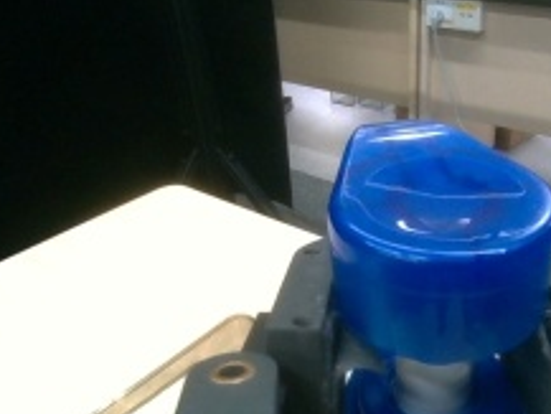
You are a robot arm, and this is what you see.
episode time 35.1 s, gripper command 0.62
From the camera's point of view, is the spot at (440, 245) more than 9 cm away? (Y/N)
N
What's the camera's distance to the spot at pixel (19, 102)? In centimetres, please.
130
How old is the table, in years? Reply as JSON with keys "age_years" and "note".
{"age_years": null, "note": "can't tell from the photo"}
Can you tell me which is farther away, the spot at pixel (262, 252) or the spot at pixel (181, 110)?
spot at pixel (181, 110)
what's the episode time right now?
35.1 s
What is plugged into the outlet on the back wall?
a plug with a cable
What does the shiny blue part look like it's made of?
plastic, by the look of it
